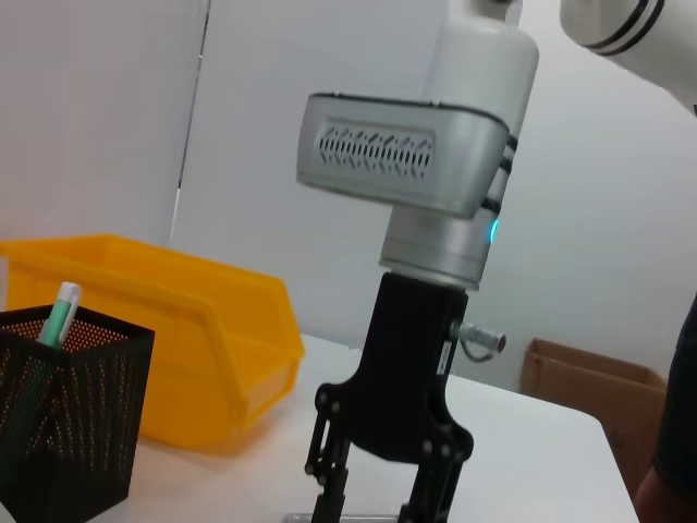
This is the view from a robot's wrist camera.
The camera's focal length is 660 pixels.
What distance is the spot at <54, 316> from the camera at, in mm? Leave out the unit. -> 389
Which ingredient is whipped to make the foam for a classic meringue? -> Egg whites
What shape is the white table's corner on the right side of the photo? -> Rounded
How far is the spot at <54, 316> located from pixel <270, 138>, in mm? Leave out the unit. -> 532
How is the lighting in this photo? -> The scene is brightly and fairly evenly lit.
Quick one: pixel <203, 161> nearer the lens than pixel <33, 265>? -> no
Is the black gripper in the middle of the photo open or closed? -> It is open, with a gap between its two fingers.
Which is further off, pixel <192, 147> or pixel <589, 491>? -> pixel <192, 147>
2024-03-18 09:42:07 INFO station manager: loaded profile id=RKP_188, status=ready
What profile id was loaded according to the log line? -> RKP_188
